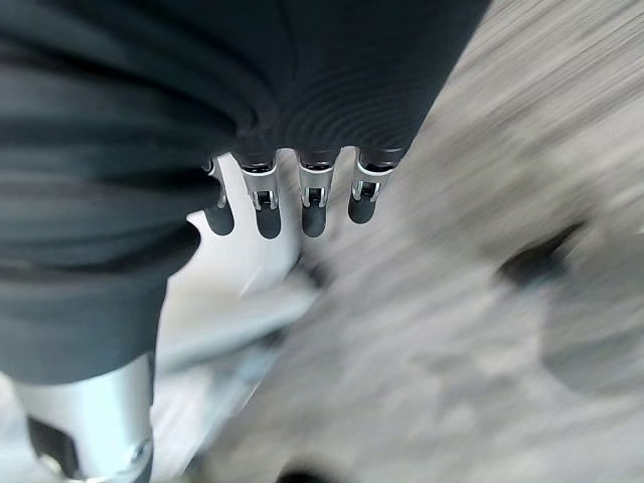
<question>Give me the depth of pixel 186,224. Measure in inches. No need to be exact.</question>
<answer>3 inches</answer>
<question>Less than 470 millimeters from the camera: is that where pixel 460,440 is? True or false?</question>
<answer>false</answer>
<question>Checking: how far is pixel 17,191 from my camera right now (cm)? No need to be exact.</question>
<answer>5 centimeters</answer>
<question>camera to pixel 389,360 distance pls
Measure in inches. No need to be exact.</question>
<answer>28 inches</answer>
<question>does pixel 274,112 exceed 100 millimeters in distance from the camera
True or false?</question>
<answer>false</answer>
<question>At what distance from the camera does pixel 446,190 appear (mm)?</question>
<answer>605 millimeters</answer>
